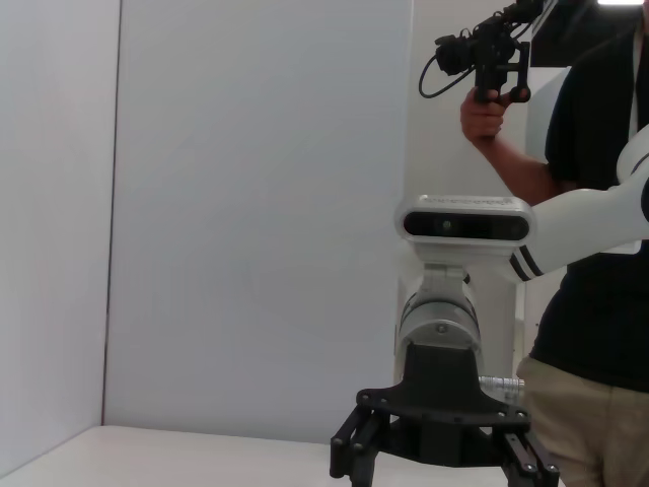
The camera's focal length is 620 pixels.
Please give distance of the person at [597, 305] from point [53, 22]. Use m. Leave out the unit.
0.827
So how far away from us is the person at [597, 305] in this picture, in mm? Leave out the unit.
936
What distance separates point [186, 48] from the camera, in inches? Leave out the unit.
33.6
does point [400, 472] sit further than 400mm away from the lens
yes
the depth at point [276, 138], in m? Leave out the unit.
0.842
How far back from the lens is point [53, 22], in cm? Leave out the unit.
69.6
